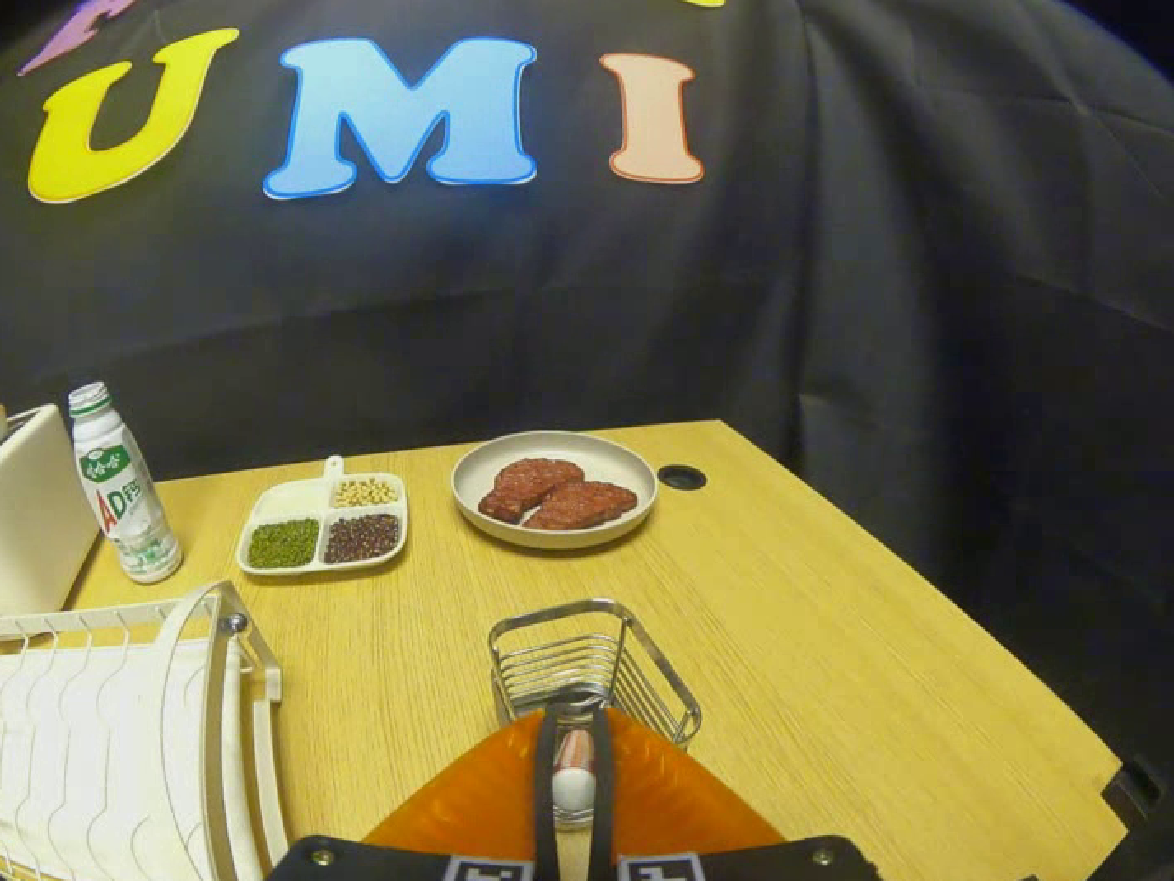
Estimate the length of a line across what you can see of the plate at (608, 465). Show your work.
Physical span ≈ 18.9 cm
Opposite edges: (453, 490), (656, 490)
Apparent span = 656 − 453 = 203 px
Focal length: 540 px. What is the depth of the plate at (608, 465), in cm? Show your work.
Distance = focal length × physical span ÷ apparent span = 540 × 18.9 ÷ 203 = 50.3 cm
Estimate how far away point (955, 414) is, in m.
0.637
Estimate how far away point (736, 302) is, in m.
0.759
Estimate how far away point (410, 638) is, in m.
0.346
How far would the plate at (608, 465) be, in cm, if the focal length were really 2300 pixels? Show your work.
Distance = focal length × physical span ÷ apparent span = 2300 × 18.9 ÷ 203 = 214.1 cm
